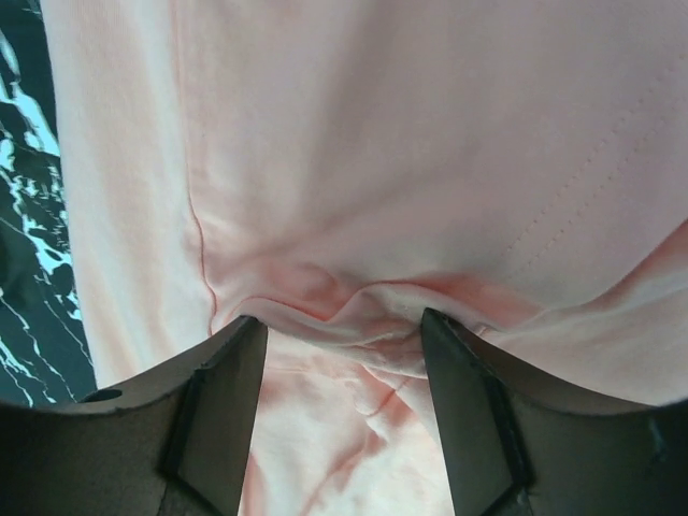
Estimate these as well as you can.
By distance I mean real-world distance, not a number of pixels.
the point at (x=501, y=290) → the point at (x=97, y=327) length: 18.2cm
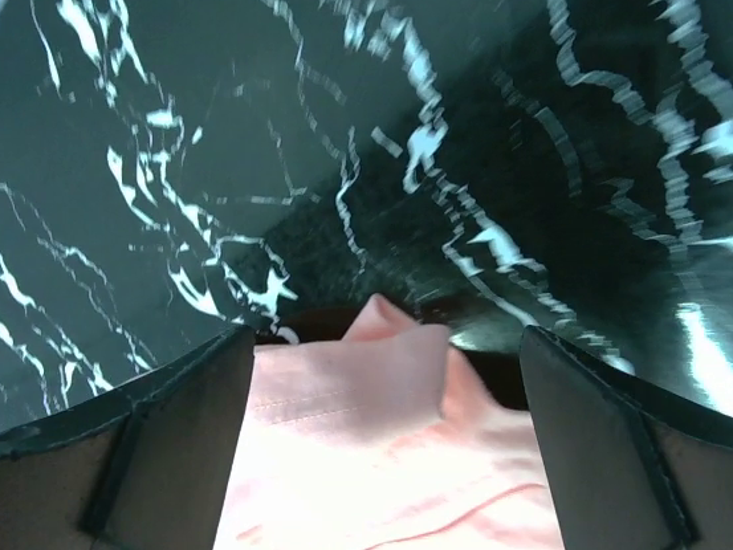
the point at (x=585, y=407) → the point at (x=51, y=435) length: 9.2cm
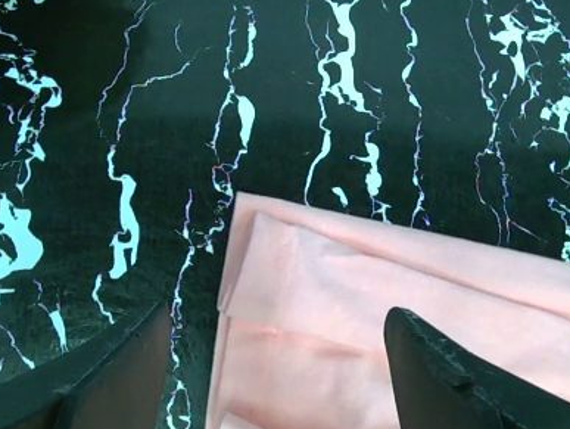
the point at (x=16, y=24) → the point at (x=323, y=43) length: 16.0cm
